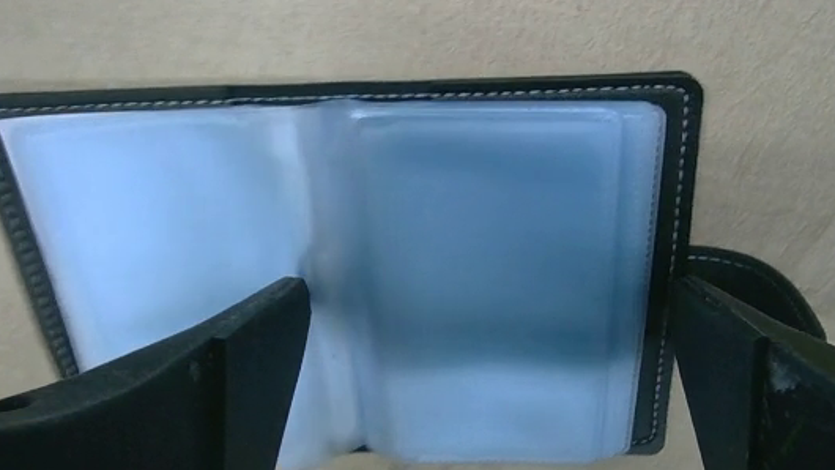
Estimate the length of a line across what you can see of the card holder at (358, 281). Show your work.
True span ≈ 16.3 cm
Opposite edges: (26, 285), (681, 266)
Span in the image = √((681 - 26)² + (285 - 266)²) = 655 px
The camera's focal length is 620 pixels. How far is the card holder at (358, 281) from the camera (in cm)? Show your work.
Depth = focal length × true span / span in the image = 620 × 16.3 / 655 = 15.4 cm
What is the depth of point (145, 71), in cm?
13.3
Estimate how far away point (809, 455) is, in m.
0.09
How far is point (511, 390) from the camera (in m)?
0.16
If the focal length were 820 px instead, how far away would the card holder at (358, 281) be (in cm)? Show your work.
Depth = focal length × true span / span in the image = 820 × 16.3 / 655 = 20.4 cm
